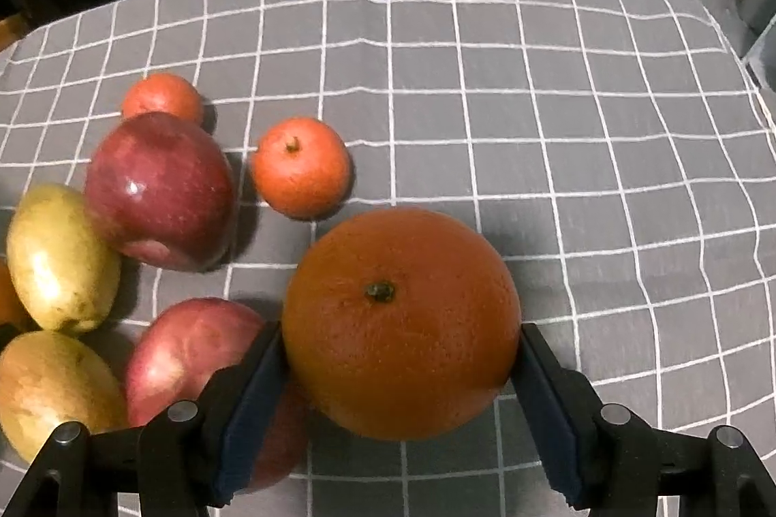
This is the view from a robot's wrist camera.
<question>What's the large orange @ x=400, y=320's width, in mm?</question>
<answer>59 mm</answer>
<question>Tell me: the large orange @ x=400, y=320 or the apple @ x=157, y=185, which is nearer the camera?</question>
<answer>the large orange</answer>
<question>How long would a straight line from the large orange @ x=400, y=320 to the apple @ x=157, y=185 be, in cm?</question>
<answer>10.8 cm</answer>
